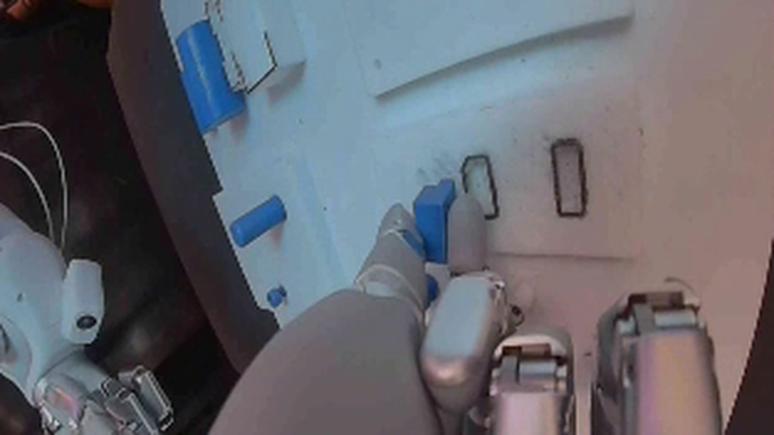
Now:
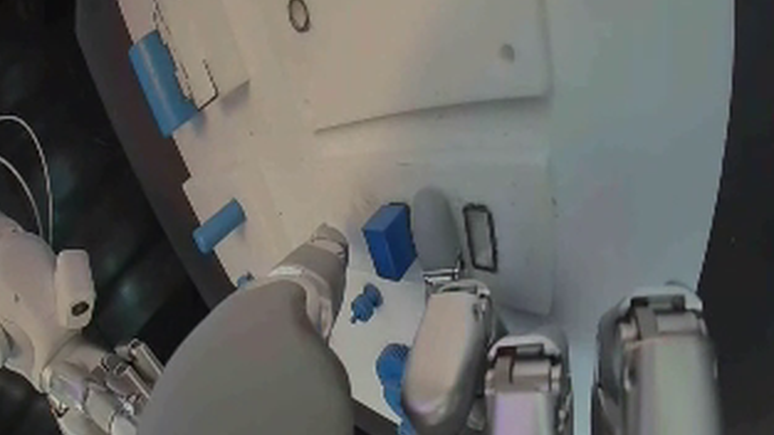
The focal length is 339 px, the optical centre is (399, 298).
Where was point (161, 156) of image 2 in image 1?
[191, 171]
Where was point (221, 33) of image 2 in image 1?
[282, 8]
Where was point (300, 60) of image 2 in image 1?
[374, 19]
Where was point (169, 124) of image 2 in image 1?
[210, 118]
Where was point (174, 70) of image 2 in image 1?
[221, 60]
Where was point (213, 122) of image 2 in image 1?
[256, 117]
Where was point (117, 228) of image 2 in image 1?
[131, 271]
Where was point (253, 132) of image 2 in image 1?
[304, 117]
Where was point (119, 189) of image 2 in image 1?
[136, 231]
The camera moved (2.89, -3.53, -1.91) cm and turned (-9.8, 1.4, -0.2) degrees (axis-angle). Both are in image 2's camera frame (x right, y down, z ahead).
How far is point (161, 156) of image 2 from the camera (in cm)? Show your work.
Match in image 1: (191, 171)
Lens distortion: too large to triangulate
Depth ≈ 32.9 cm
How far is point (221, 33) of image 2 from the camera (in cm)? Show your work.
Match in image 1: (282, 8)
Lens distortion: too large to triangulate
Depth ≈ 14.3 cm
